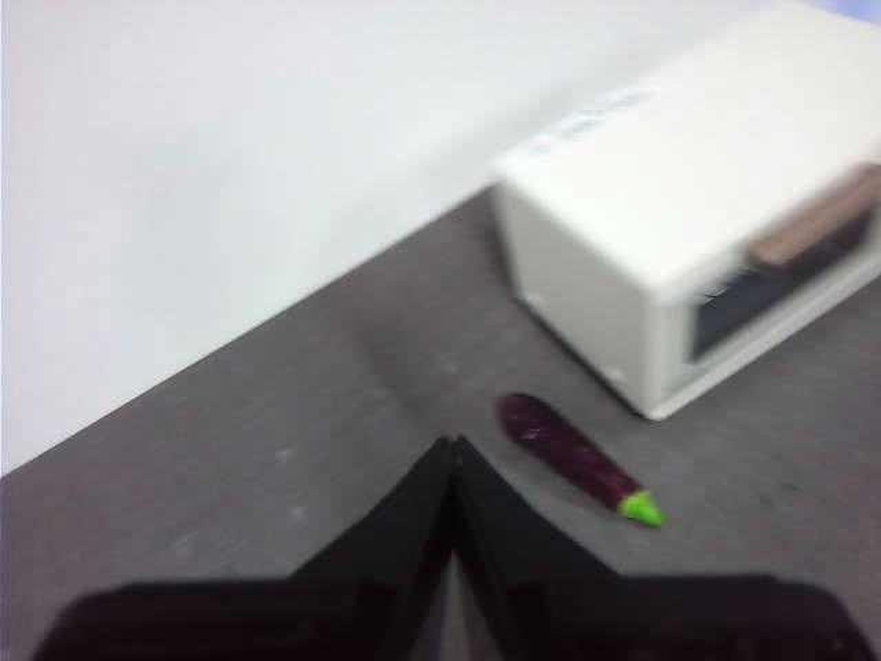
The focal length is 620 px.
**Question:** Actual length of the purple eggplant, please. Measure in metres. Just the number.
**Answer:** 0.175

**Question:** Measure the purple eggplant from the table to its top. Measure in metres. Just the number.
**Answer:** 0.038

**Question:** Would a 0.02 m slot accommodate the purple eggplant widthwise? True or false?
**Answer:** false

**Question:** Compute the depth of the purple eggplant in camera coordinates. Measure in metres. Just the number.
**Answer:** 0.567

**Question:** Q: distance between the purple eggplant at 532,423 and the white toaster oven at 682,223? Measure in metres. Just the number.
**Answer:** 0.219

